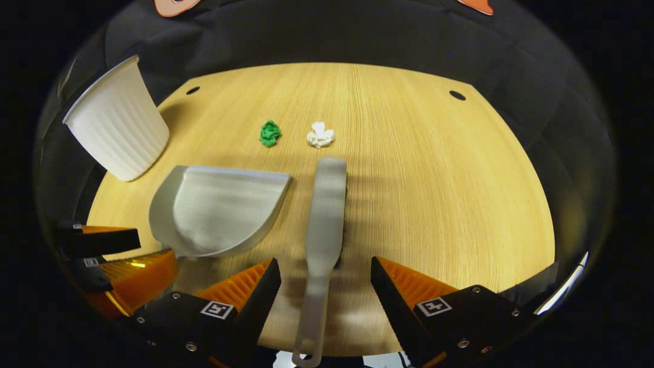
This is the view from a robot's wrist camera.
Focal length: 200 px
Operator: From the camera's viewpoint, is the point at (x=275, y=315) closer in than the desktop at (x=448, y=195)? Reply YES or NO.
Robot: YES.
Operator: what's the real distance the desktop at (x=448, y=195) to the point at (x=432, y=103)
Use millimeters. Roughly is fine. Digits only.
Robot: 260
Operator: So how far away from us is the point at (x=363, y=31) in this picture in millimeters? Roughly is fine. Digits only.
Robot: 374
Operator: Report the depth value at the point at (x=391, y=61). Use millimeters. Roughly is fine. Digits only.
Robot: 460
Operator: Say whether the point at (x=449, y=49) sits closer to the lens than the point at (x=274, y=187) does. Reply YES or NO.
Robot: NO.
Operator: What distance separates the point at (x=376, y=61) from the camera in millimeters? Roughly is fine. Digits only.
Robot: 471
